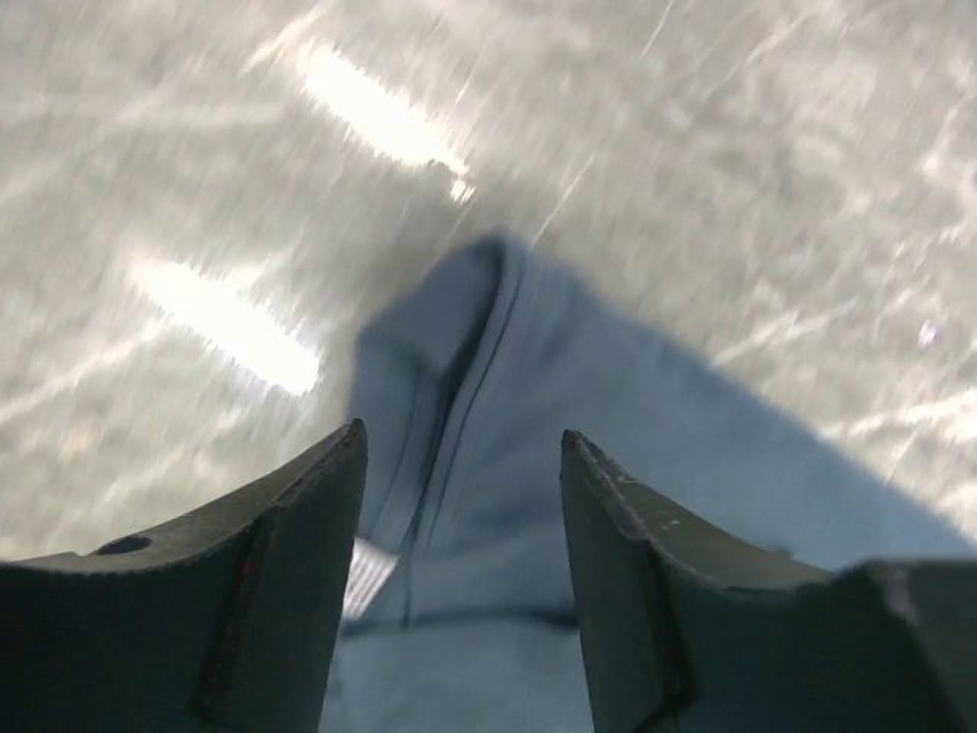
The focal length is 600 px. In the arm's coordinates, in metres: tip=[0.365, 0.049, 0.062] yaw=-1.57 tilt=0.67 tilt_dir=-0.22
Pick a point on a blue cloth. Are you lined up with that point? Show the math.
Blue cloth: pixel (499, 355)
Going straight down, the gripper lands at: (445, 393)
Offset right in the picture: about 0.017 m
Offset up in the picture: about 0.013 m
Picture right, in the arm's axes = (cos(yaw), sin(yaw)) = (cos(-1.57), sin(-1.57)) = (0.001, -1.000)
Picture up, in the arm's axes = (-sin(yaw), cos(yaw)) = (1.000, 0.001)
Move = offset right * picture right + offset up * picture up = 0.017 * (0.001, -1.000) + 0.013 * (1.000, 0.001) = (0.013, -0.017) m
Target = tip + move = (0.365, 0.049) + (0.013, -0.017) = (0.378, 0.032) m
Distance to move = sqrt(0.013^2 + (-0.017)^2) = 0.021 m
Lined up (within 0.02 m)? 0.021 >= 0.02, so no
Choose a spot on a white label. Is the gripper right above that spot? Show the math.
White label: pixel (371, 565)
Going straight down, the gripper lands at: (445, 393)
Offset right in the picture: about -0.026 m
Offset up in the picture: about -0.064 m
Picture right, in the arm's axes = (cos(yaw), sin(yaw)) = (cos(-1.57), sin(-1.57)) = (0.001, -1.000)
Picture up, in the arm's axes = (-sin(yaw), cos(yaw)) = (1.000, 0.001)
Move = offset right * picture right + offset up * picture up = -0.026 * (0.001, -1.000) + (-0.064) * (1.000, 0.001) = (-0.064, 0.026) m
Target = tip + move = (0.365, 0.049) + (-0.064, 0.026) = (0.301, 0.075) m
Distance to move = sqrt((-0.064)^2 + 0.026^2) = 0.069 m
Lined up (within 0.02 m)? 0.069 >= 0.02, so no
